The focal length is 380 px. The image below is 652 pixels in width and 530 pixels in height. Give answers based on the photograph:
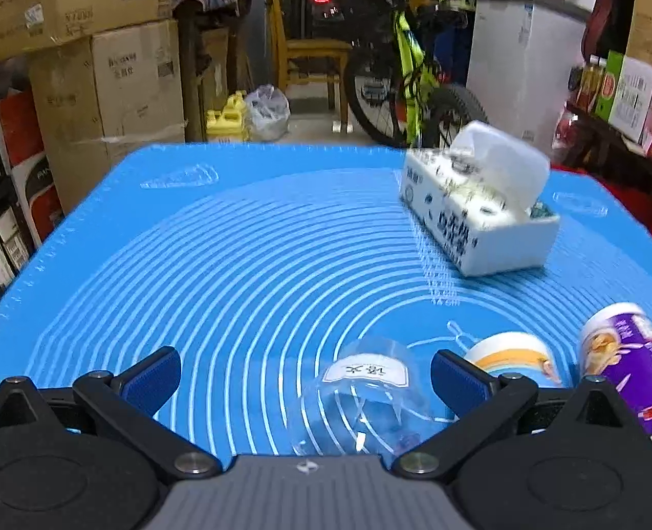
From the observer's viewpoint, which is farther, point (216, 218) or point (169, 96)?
point (169, 96)

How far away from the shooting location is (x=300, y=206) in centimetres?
35.4

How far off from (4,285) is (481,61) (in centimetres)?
202.7

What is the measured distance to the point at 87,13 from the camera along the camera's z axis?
566mm

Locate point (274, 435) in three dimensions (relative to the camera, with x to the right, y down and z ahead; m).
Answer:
(-0.025, 0.086, 0.178)

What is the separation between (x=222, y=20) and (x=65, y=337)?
1564mm

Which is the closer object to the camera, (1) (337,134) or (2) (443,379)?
(2) (443,379)

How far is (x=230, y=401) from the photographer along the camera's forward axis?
0.630 feet

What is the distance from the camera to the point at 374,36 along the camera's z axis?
128.4 centimetres

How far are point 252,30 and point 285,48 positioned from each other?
272 mm

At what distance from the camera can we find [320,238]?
1.032ft

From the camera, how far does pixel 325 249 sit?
302 millimetres

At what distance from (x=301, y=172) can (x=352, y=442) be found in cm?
30.6

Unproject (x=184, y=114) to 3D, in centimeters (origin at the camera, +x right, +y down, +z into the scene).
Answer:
(-46.3, -49.7, 113.4)

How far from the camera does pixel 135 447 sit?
6.2 centimetres

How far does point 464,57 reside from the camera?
67.03 inches

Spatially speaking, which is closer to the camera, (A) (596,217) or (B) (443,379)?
(B) (443,379)
